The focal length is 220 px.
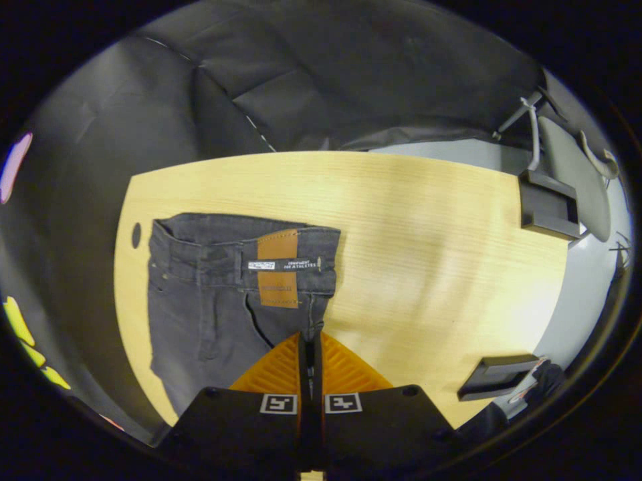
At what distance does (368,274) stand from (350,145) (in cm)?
92.1

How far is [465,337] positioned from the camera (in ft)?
0.447

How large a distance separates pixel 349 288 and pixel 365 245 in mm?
42

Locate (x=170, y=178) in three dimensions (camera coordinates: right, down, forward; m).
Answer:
(-0.247, -0.121, 0.278)

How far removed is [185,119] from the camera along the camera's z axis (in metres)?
0.430

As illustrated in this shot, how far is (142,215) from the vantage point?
11.78 inches

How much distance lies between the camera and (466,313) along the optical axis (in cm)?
13.9

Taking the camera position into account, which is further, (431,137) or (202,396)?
(431,137)

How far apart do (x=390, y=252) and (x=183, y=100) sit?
0.678 metres

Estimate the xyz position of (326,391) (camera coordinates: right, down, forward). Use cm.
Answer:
(0.4, 7.3, 7.1)

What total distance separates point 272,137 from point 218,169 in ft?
2.094

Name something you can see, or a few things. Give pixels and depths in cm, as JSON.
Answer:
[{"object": "waist", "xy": [254, 234], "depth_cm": 20.0}]

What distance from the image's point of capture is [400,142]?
93.7 cm

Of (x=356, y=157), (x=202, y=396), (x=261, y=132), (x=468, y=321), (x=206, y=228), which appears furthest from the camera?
(x=261, y=132)

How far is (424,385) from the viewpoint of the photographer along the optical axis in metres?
0.138

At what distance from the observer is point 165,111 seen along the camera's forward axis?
0.359 meters

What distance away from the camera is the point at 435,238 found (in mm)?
156

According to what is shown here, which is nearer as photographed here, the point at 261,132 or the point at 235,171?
the point at 235,171
